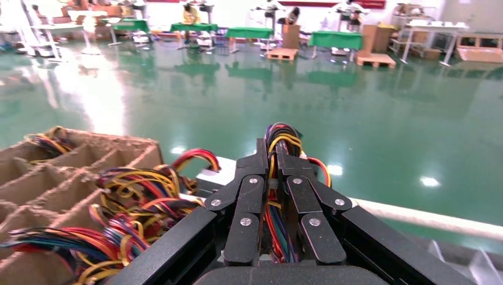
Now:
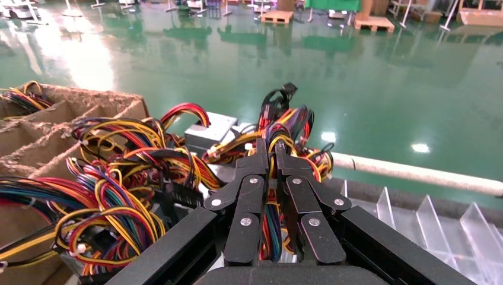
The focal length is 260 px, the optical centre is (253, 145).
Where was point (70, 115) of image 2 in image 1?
[90, 158]
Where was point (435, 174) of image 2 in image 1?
[440, 218]
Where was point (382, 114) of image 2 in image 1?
[387, 147]
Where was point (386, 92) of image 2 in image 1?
[390, 126]
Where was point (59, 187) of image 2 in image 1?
[84, 238]
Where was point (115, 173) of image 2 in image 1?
[136, 224]
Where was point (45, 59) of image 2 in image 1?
[62, 94]
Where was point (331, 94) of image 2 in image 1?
[336, 127]
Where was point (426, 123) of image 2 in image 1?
[433, 156]
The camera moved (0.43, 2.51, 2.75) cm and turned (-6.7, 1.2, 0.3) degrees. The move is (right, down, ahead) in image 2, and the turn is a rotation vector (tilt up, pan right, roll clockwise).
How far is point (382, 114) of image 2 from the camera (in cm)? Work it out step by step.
In image 1: (387, 147)
Lens distortion: small
Corrected for the turn = (387, 147) rotated by (6.7, -1.2, -0.3) degrees = (381, 116)
Shift in y = 116 − 114 = 2 px, too small to triangulate
Depth by eye ≈ 258.7 cm
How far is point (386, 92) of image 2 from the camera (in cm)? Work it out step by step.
In image 1: (390, 126)
Lens distortion: small
Corrected for the turn = (390, 126) rotated by (6.7, -1.2, -0.3) degrees = (385, 95)
Shift in y = 95 − 92 = 3 px, too small to triangulate
Depth by eye ≈ 300.1 cm
